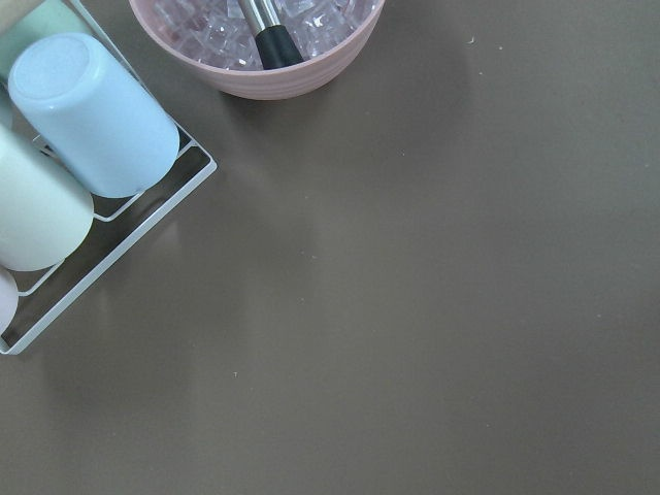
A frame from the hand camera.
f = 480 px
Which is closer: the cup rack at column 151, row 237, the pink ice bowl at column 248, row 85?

The pink ice bowl sits closer.

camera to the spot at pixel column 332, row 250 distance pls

The depth is 392mm.

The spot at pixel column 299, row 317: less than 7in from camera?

no

